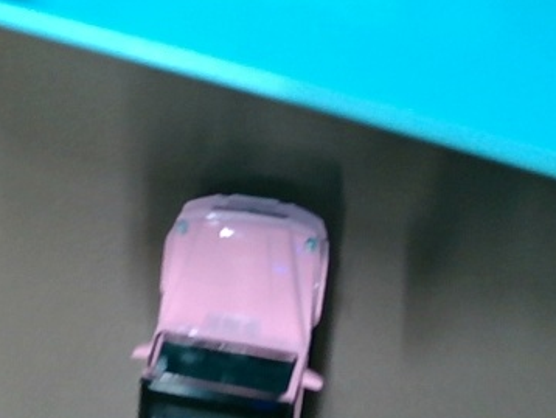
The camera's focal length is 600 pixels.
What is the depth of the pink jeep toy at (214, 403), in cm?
17.4
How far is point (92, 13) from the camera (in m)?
0.208
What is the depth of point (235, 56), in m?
0.202
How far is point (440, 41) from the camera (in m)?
0.191
